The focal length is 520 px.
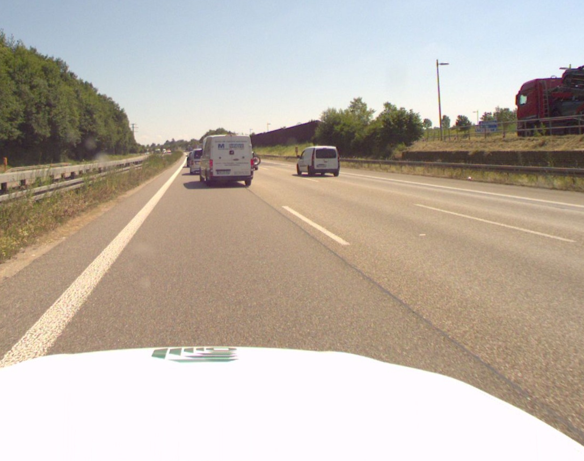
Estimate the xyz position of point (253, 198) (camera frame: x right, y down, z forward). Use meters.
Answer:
(-1.41, -1.09, 17.64)

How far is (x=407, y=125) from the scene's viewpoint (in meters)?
47.3

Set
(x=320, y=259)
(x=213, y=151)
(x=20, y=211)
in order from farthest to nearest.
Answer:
(x=213, y=151)
(x=20, y=211)
(x=320, y=259)

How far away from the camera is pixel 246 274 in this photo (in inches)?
268

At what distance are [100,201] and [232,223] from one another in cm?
623

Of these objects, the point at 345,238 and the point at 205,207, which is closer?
the point at 345,238

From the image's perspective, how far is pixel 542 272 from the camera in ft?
24.1

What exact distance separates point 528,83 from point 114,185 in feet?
89.8

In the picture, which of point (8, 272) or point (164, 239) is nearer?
point (8, 272)

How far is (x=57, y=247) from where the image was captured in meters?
8.20

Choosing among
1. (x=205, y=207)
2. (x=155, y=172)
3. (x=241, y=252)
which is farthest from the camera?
(x=155, y=172)

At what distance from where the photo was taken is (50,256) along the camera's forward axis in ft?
24.6

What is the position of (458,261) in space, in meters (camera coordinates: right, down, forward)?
(2.16, 0.36, 7.87)

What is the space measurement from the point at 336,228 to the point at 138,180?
16462mm

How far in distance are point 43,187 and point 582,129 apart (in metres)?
28.4

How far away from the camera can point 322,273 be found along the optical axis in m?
6.90

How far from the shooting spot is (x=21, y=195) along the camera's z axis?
10449 millimetres

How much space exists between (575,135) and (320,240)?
74.7 feet

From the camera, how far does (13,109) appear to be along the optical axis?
5868cm

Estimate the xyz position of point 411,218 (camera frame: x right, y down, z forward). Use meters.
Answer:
(2.51, -0.33, 12.46)

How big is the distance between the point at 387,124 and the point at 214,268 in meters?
43.7

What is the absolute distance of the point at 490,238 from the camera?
9932 mm

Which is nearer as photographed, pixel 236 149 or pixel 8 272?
pixel 8 272
